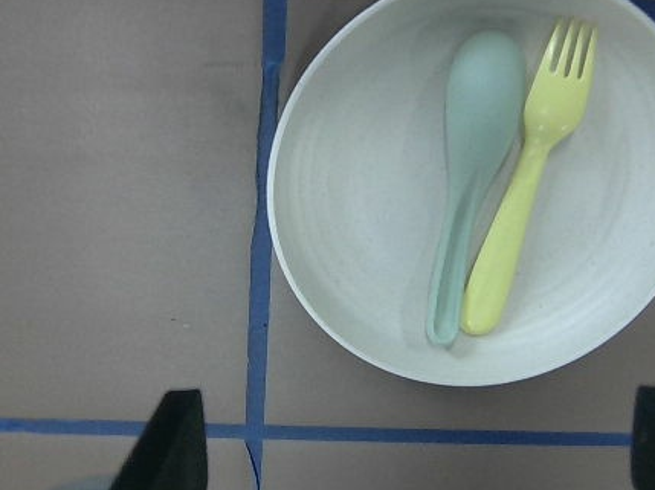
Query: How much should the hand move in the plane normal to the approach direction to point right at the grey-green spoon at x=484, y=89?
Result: Right: 3.7 cm, then up: 6.8 cm
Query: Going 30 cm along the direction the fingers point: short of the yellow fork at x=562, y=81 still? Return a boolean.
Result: False
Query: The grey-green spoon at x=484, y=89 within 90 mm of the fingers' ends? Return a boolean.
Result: False
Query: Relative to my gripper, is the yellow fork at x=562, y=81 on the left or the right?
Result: right
